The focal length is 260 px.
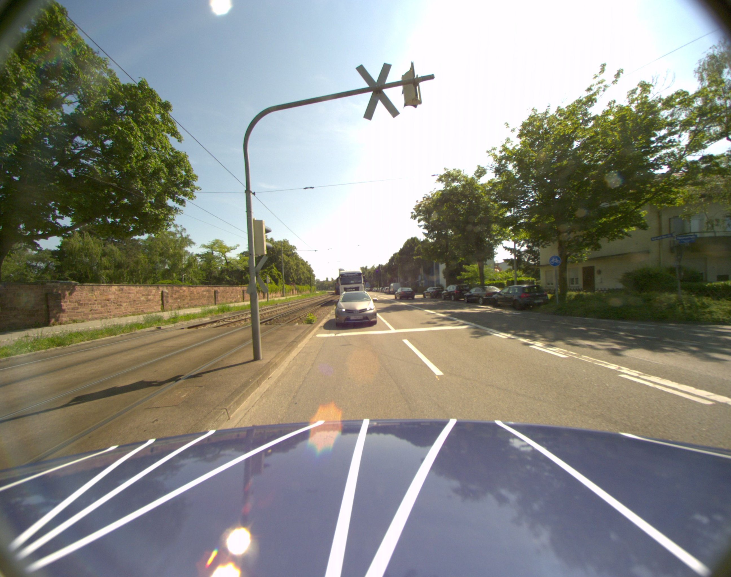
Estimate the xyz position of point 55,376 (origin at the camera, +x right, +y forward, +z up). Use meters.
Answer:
(-6.39, 5.27, -1.75)

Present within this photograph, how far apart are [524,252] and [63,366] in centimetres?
5198

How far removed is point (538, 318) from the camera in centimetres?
1185

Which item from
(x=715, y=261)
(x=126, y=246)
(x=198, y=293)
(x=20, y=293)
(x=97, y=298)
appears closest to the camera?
(x=20, y=293)

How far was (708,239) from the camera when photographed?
15300 mm

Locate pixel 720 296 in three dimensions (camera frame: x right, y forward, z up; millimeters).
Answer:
(16297, 11841, -256)

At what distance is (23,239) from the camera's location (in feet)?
37.4

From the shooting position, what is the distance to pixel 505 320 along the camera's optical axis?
1115 centimetres

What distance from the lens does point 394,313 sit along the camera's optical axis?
15.2 metres

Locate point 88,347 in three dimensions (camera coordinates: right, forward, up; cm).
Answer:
(-870, 802, -175)

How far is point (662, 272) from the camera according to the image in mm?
14103

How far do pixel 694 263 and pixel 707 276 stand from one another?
1.06 metres

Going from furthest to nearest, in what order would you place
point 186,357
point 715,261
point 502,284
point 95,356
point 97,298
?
1. point 502,284
2. point 715,261
3. point 97,298
4. point 95,356
5. point 186,357

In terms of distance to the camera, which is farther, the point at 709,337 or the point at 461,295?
the point at 461,295

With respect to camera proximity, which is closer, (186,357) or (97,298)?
(186,357)

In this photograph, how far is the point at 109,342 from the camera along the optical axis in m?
8.75

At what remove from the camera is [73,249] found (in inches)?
1638

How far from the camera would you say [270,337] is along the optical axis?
8.80 metres

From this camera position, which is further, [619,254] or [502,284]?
[502,284]

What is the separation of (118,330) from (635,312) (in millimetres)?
21335

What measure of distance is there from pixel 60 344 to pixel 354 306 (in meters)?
9.30

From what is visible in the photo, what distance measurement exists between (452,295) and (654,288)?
45.8 feet

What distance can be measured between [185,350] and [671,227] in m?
27.0
